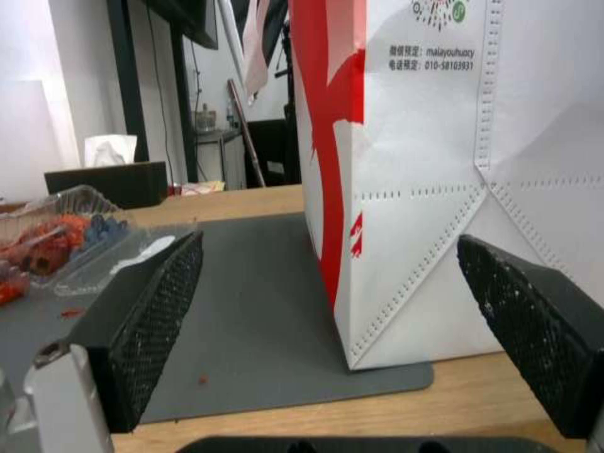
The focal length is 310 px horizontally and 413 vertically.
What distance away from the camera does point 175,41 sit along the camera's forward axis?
4.261 feet

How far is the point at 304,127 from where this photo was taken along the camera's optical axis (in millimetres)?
305

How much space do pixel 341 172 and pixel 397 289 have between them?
0.074 metres

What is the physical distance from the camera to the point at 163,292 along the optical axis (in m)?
0.090

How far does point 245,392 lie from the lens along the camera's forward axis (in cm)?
22.8

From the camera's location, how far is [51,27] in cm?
72.3

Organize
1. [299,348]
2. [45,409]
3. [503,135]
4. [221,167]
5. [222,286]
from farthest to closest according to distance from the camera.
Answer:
[221,167], [222,286], [299,348], [503,135], [45,409]

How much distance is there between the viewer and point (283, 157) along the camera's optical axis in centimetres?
274.0

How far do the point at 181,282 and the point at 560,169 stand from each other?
0.804ft

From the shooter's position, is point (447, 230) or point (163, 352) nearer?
point (163, 352)

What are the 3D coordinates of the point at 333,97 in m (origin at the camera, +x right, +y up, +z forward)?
(0.021, 0.069, 0.217)

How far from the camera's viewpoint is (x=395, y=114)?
0.629 ft

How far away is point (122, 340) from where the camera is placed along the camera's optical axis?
73 mm

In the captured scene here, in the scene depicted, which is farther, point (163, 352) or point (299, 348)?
point (299, 348)

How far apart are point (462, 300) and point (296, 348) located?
0.135m

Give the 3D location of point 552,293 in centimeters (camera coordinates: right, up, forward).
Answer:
(6.8, -1.4, 8.3)

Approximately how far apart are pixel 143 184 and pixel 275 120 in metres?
2.078

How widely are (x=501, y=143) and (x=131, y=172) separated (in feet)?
2.431

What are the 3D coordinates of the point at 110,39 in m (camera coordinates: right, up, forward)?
(-0.583, 0.422, 0.915)

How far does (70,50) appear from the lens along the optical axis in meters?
0.770

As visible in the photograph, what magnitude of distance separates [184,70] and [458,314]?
56.59 inches

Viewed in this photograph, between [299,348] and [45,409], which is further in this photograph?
[299,348]

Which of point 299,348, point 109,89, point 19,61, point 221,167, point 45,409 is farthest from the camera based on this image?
point 221,167
